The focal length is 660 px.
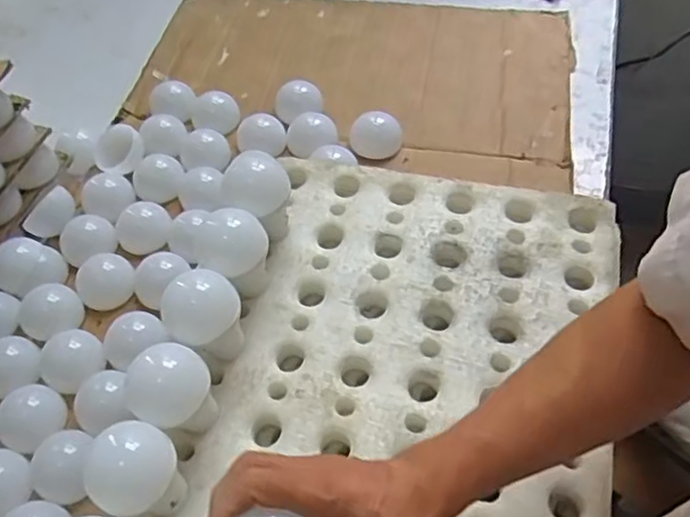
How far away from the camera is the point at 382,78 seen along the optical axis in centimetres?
91.7

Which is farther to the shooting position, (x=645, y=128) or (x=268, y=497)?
(x=645, y=128)

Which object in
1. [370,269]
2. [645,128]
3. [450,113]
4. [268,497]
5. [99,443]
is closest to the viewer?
[268,497]

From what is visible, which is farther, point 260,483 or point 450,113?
point 450,113

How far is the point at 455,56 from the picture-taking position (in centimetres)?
93.8

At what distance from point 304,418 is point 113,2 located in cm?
85.2

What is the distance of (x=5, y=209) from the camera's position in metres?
0.756

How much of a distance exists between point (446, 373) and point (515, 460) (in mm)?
175

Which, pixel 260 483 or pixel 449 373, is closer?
pixel 260 483

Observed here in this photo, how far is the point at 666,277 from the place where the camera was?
1.281ft

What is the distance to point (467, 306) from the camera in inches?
24.79

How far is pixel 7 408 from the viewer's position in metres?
0.640

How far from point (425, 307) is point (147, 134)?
17.07 inches

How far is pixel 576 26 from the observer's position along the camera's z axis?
38.50 inches

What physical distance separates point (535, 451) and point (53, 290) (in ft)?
1.720

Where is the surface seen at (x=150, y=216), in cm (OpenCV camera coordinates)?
(-23.1, -5.0, 77.0)

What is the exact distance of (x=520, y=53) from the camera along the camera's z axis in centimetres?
95.4

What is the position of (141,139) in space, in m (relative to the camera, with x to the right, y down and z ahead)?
(-0.260, -0.152, 0.822)

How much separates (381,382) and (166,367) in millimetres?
187

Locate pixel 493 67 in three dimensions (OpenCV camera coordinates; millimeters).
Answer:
(209, -270, 936)

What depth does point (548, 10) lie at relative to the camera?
998 millimetres

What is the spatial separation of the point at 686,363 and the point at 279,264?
1.245 ft

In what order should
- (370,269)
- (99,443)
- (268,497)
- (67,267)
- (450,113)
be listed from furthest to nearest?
(450,113)
(67,267)
(370,269)
(99,443)
(268,497)
